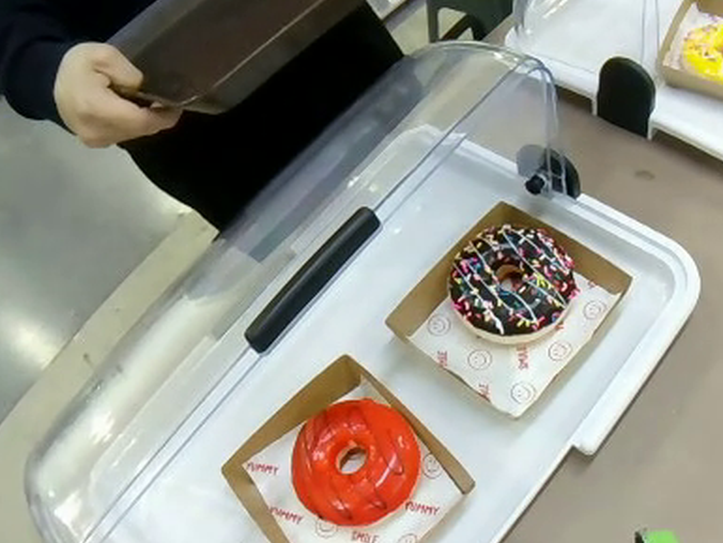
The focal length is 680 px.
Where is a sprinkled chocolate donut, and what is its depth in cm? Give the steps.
Location: (513, 286)
Edge pixels: (469, 325), (553, 241)
Size in pixels = sqrt((553 - 469)**2 + (325 - 241)**2) = 119 px
Physical size ~ 9.0 cm
Depth = focal length * physical size / size in pixels = 680 * 9.0 / 119 = 51.4 cm
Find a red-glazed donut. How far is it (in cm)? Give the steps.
Location: (350, 429)
Edge pixels: (292, 463), (419, 463)
Size in pixels = 419 - 292 = 127 px
Physical size ~ 9.1 cm
Depth = focal length * physical size / size in pixels = 680 * 9.1 / 127 = 48.7 cm
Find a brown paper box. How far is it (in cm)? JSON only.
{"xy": [346, 372], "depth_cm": 49.9}
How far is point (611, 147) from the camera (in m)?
0.585
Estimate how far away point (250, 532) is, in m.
0.483
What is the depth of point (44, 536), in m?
0.331
